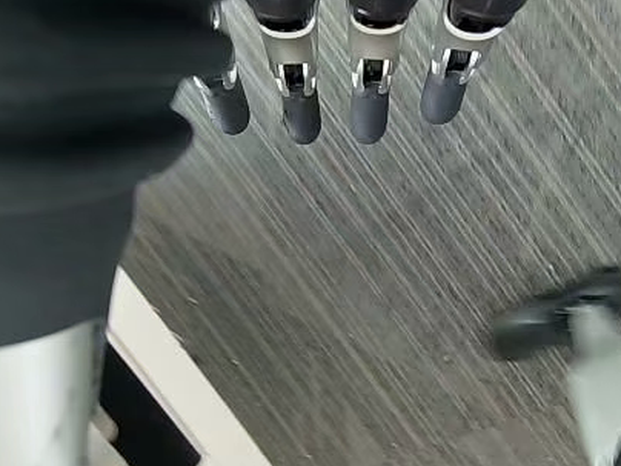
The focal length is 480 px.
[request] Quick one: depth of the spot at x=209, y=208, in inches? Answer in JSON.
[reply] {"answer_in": 28.9}
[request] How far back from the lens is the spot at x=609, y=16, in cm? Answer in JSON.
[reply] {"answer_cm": 51.6}
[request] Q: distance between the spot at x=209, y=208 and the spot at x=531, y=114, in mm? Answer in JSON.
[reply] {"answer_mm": 461}
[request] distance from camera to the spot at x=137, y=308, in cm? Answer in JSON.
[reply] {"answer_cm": 81.0}
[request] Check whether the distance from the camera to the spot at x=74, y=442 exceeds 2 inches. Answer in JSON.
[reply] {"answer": true}
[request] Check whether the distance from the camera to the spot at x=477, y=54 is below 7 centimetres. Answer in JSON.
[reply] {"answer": false}
